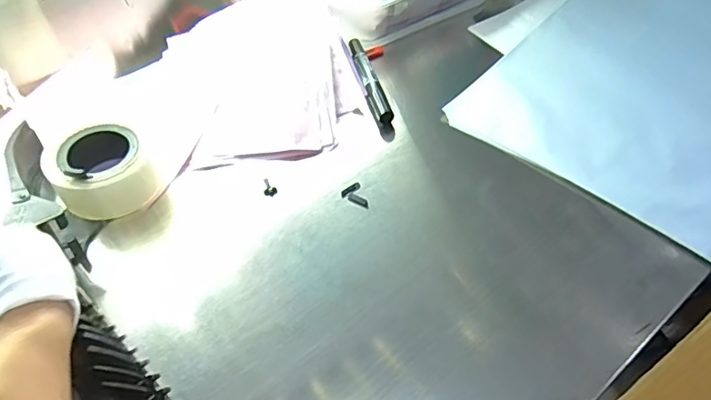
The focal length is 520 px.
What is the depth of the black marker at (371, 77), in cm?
62.6
